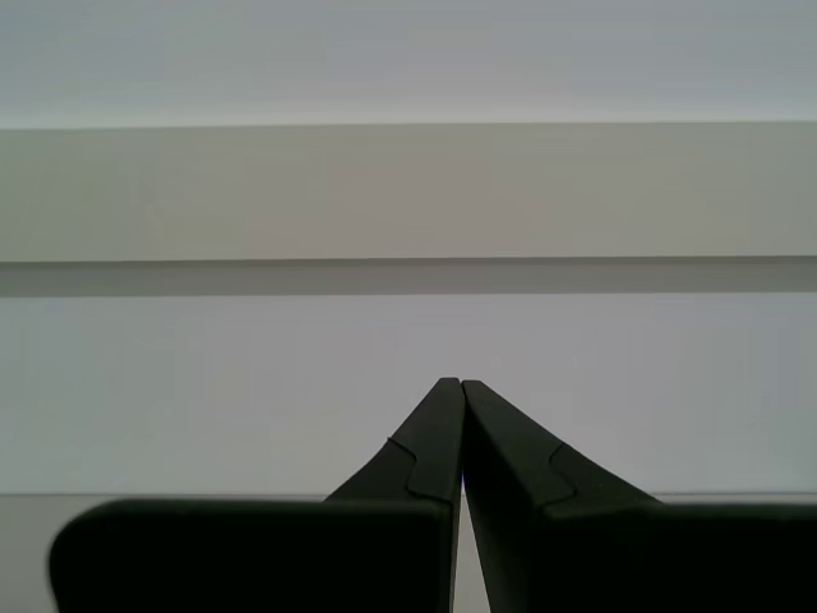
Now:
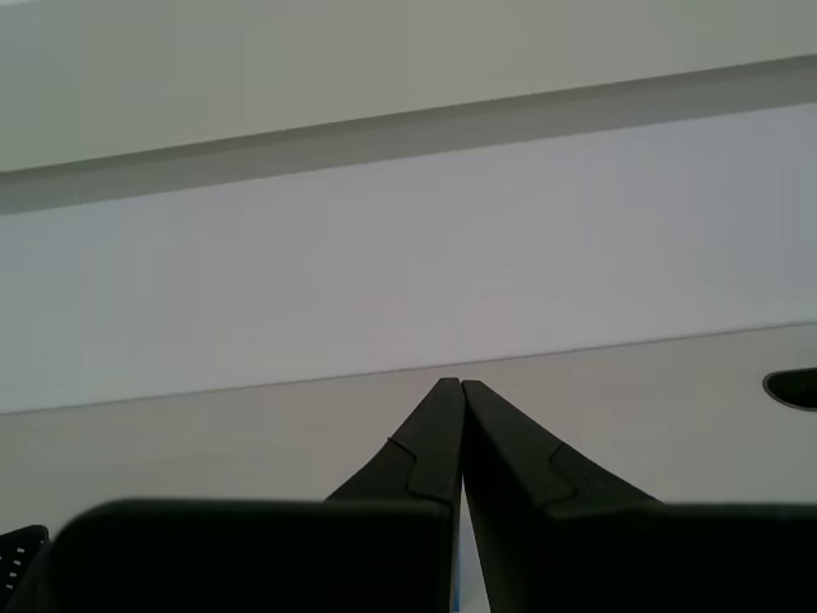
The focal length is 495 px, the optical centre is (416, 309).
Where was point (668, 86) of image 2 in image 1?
[641, 261]
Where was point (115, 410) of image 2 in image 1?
[55, 508]
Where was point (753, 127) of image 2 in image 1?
[716, 304]
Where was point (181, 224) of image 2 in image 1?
[170, 327]
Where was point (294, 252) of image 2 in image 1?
[276, 367]
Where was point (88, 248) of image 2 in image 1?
[71, 338]
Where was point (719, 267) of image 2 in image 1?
[686, 428]
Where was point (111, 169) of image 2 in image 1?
[113, 268]
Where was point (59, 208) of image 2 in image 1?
[52, 298]
